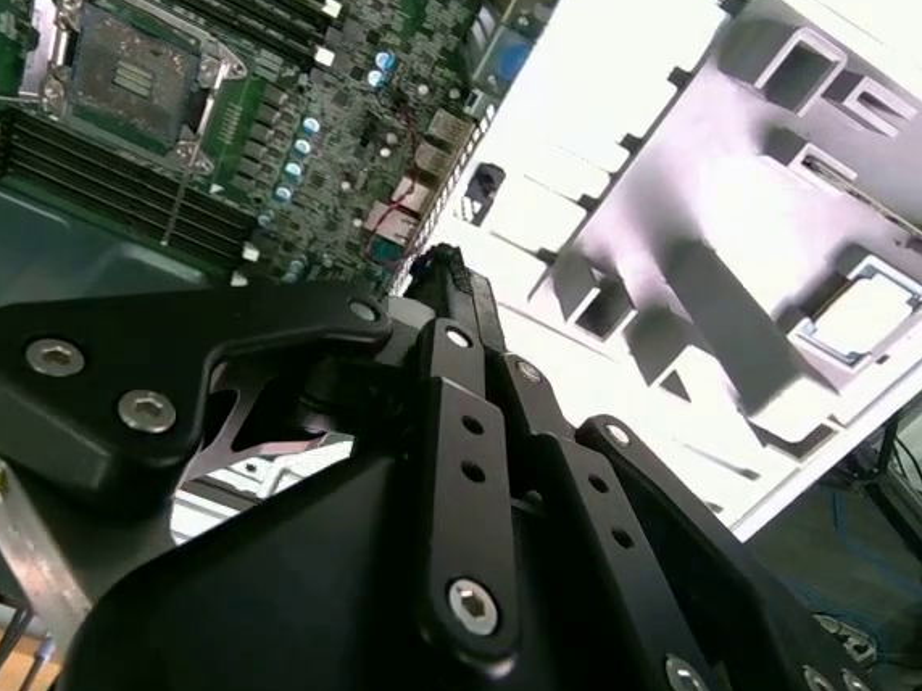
The grey holder block at column 782, row 60 is at a depth of 0.287 m.
Measured across, the grey holder block at column 782, row 60 comes to 0.051 m.
